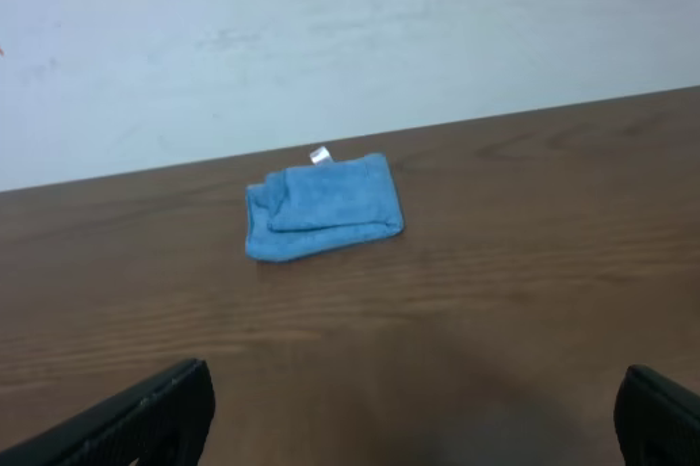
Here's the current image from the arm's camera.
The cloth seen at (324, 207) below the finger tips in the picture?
No.
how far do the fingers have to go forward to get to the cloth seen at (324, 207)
It's 348 millimetres.
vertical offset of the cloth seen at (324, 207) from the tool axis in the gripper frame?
Move the gripper 110 millimetres down.
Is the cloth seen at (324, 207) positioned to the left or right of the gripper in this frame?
Left, judging by the image.
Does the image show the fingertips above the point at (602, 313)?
No.
